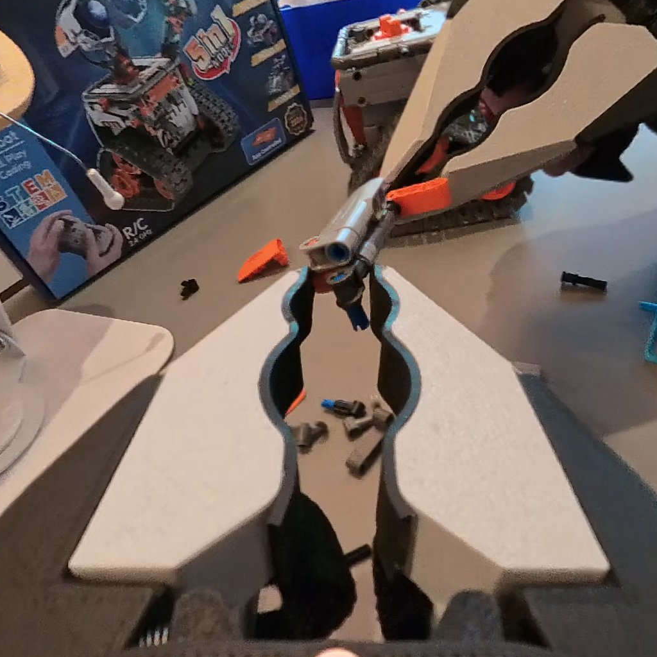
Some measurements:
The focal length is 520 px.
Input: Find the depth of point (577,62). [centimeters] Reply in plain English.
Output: The depth of point (577,62) is 17.0 centimeters.
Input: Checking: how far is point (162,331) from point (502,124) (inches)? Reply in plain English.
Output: Point (162,331) and point (502,124) are 10.5 inches apart.
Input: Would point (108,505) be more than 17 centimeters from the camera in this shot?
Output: No.
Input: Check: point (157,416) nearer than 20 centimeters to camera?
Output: Yes.
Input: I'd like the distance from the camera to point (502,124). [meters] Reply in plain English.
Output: From the viewpoint of this photo, point (502,124) is 0.173 meters away.
